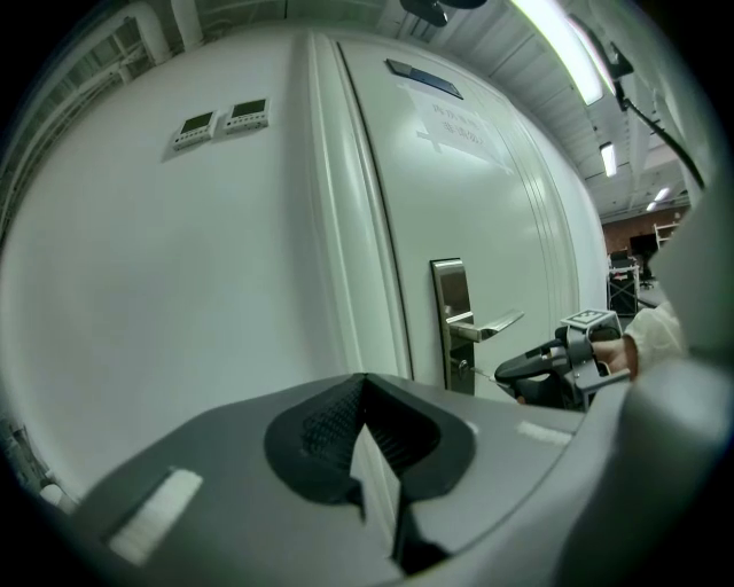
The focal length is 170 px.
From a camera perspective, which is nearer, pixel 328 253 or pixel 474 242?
pixel 328 253

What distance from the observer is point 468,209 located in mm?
301

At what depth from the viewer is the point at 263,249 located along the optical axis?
205mm

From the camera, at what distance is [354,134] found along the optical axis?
240 mm

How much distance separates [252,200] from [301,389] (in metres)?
0.251

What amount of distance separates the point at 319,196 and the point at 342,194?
34 mm

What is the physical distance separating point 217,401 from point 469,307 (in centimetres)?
43.3

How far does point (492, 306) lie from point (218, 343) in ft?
1.581

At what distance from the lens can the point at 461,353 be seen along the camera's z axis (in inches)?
10.78

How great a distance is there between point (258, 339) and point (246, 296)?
59mm

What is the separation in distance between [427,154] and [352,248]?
0.880ft

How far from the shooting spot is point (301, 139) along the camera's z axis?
0.215 m

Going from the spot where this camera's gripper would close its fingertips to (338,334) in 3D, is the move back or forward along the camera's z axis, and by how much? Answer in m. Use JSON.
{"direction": "forward", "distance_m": 0.115}

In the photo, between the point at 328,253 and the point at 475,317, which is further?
the point at 475,317

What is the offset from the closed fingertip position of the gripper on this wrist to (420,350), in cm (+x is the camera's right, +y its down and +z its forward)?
(8.4, 3.8, 15.6)

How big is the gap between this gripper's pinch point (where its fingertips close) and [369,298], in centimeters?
13.4

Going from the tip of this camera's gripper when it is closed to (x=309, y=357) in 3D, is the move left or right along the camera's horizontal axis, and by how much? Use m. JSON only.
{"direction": "left", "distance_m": 0.081}

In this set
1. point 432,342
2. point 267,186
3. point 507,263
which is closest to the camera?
point 267,186

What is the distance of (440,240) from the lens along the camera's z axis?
279 mm

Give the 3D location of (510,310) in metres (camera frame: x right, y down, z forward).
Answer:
(0.345, 0.037, 0.332)

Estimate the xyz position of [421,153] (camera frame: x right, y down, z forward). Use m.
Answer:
(0.115, -0.281, 0.277)

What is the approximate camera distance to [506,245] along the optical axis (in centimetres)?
33.2

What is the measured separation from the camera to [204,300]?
183mm

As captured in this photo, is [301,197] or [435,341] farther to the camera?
[435,341]

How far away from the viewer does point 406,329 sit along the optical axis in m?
0.263

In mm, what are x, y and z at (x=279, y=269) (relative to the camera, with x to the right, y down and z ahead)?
(-109, -31, 210)

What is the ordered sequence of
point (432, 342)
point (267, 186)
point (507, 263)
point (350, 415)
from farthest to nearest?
1. point (507, 263)
2. point (432, 342)
3. point (267, 186)
4. point (350, 415)
